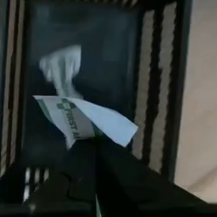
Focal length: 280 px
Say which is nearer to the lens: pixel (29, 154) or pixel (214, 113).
pixel (29, 154)
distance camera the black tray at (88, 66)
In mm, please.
approx. 208 millimeters
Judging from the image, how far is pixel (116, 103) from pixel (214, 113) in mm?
approx. 84 millimeters
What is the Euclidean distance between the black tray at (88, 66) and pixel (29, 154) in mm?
approx. 79 millimeters
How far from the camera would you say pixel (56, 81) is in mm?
approx. 198 millimeters
